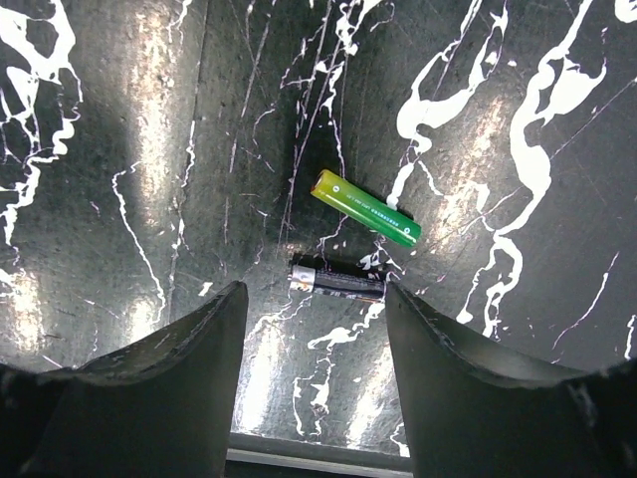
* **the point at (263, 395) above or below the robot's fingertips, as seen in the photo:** below
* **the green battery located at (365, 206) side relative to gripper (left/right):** right
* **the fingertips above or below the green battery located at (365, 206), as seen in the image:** below
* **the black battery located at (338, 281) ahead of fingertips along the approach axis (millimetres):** 10
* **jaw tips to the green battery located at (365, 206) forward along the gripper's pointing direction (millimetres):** 18
